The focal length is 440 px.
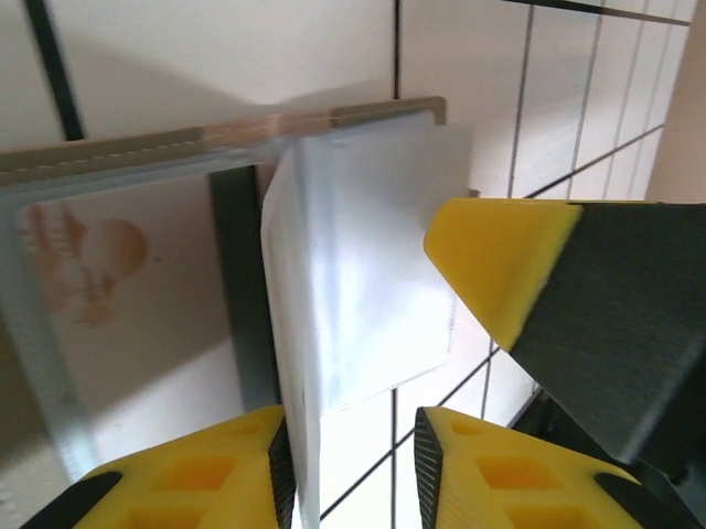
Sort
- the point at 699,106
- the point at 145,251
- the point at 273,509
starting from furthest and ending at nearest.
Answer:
the point at 699,106 > the point at 145,251 > the point at 273,509

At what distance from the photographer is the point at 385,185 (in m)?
0.111

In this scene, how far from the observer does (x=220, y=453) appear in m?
0.069

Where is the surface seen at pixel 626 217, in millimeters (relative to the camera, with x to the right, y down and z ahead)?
(55, -10, 86)

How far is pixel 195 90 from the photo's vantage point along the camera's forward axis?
0.321 ft

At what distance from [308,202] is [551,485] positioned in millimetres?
71

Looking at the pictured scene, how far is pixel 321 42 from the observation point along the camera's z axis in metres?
0.119

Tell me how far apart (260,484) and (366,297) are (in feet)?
0.215

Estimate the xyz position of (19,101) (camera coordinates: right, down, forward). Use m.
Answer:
(-0.058, -0.029, 0.076)

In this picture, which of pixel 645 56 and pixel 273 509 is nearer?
pixel 273 509

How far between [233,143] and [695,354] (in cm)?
10.8

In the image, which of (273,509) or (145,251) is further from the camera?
(145,251)

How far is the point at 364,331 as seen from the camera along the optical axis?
12.8cm

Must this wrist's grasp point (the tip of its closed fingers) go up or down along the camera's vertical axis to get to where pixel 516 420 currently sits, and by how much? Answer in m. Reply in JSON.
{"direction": "down", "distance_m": 0.099}

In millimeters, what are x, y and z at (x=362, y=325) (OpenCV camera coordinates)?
(3, 17, 126)

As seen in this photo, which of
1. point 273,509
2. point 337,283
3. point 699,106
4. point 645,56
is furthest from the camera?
point 699,106

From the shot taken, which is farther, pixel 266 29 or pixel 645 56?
pixel 645 56

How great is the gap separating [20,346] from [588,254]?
0.111m

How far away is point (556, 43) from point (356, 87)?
15.7 centimetres

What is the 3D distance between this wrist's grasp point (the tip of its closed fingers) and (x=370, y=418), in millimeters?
105

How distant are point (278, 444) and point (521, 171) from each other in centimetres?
21.3

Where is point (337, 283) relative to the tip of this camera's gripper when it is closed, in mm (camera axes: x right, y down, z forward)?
(-5, -30, 19)

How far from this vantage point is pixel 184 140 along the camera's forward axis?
0.314 feet

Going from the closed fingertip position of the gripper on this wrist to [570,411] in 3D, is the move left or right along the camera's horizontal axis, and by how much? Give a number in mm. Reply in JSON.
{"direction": "right", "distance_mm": 46}

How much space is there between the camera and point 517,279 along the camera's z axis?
9.6 centimetres

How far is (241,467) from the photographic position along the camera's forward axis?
0.214ft

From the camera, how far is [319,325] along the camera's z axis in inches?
4.62
